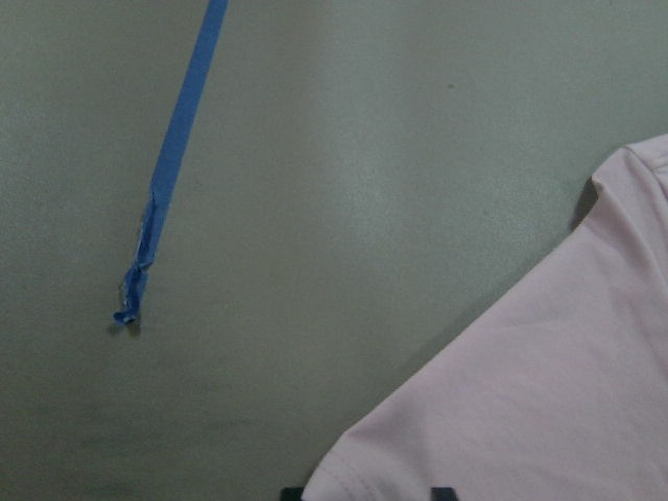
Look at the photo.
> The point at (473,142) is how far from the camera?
That's 22.6 centimetres.
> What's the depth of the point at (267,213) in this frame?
About 20.0 centimetres from the camera.
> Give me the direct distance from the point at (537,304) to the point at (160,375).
14.5 centimetres
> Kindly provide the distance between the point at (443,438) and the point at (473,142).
It comes to 13.2 centimetres.
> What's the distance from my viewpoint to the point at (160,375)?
Close to 16.9 centimetres.
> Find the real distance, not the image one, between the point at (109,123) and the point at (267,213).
8.2 centimetres
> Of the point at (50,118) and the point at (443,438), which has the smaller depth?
The closer one is the point at (443,438).
